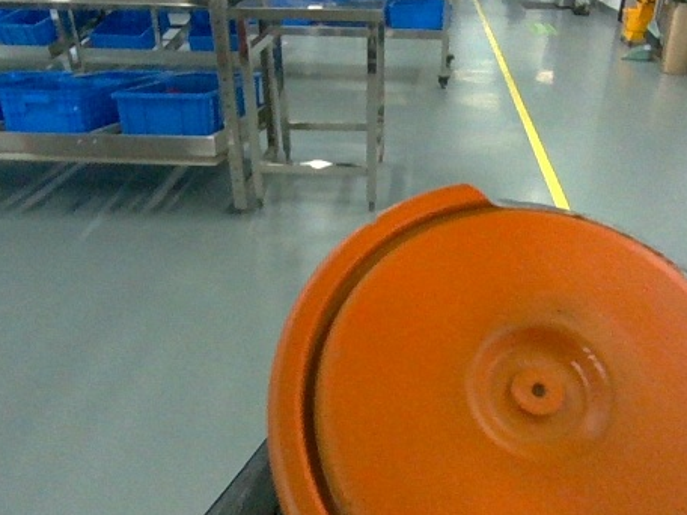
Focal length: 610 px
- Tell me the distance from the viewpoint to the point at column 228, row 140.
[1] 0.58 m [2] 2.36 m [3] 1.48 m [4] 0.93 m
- [2] 2.36 m
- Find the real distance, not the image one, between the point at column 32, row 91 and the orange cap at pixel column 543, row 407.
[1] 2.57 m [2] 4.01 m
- [1] 2.57 m
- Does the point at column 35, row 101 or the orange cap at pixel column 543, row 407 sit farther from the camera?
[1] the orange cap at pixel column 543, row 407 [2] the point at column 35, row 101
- [2] the point at column 35, row 101
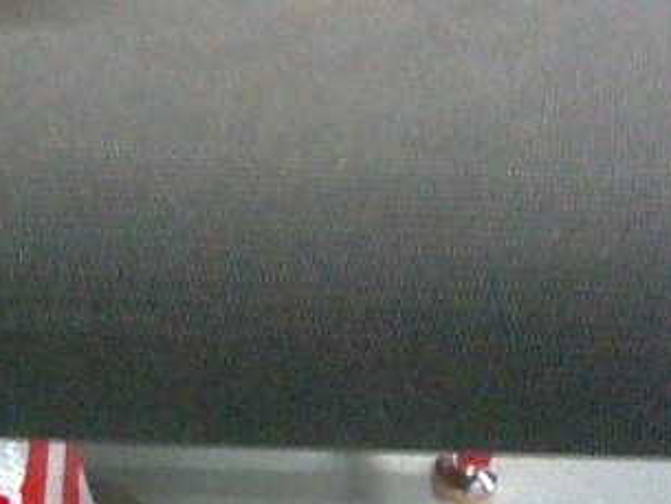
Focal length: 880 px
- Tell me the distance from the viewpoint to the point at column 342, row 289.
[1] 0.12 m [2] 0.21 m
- [2] 0.21 m
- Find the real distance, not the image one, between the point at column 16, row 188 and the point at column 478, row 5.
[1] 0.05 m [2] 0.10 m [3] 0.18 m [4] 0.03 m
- [3] 0.18 m
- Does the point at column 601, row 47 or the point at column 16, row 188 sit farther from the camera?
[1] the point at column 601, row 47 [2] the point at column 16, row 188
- [1] the point at column 601, row 47
